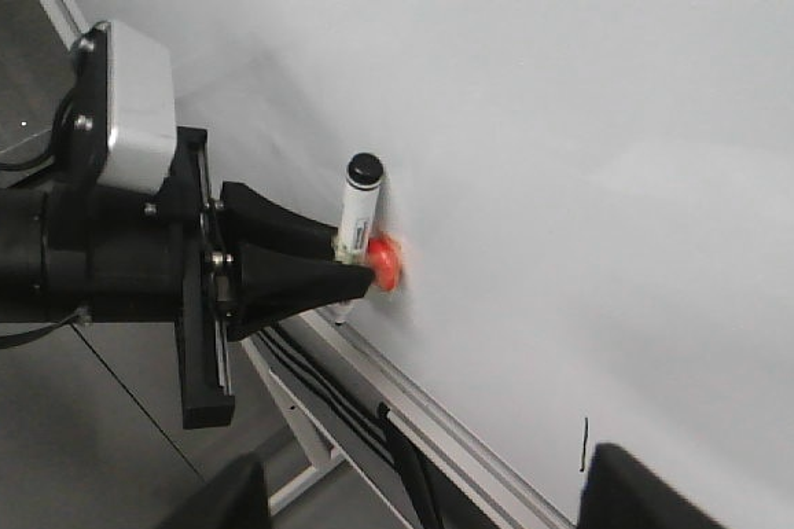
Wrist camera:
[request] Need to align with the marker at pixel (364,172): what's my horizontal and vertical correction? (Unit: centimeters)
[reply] Correction is 2.6 cm to the left and 2.7 cm up.
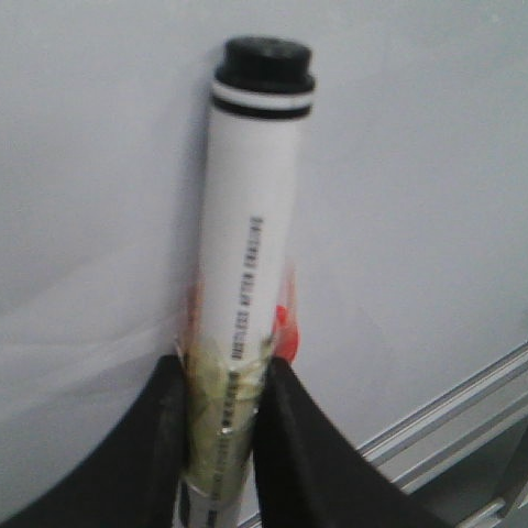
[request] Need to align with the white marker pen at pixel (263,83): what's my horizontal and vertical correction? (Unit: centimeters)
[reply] Correction is 0.6 cm to the right and 6.6 cm up.
